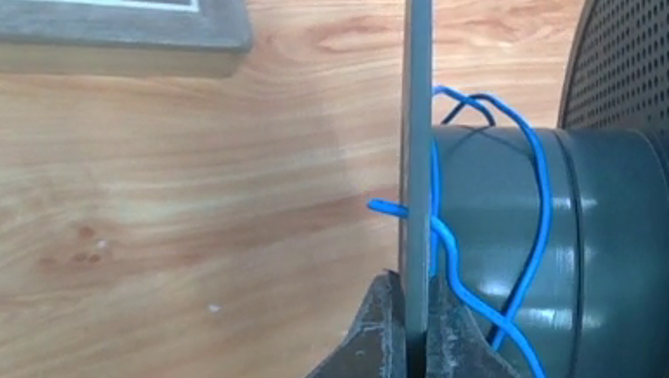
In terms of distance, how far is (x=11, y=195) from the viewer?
0.993ft

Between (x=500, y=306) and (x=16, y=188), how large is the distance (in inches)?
8.25

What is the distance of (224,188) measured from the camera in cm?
34.4

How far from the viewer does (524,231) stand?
0.175 m

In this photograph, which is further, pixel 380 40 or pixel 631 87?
pixel 380 40

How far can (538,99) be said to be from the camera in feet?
1.513

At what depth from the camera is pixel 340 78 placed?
0.396 metres

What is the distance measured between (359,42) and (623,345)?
0.905ft

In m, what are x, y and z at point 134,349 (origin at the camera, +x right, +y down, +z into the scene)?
(-0.076, 0.062, 0.299)

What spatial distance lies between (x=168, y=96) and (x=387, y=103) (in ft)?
0.383

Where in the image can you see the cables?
(545, 198)

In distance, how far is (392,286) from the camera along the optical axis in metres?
0.133

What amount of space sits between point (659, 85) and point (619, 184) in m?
0.027

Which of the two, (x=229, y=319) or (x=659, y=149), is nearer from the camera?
(x=659, y=149)

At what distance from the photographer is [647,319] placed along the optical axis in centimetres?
16.8

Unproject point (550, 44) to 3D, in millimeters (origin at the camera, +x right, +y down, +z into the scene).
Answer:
(144, -97, 489)

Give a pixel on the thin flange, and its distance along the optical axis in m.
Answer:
(418, 42), 0.129 m

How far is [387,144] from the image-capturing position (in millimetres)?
394

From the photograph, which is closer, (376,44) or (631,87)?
(631,87)
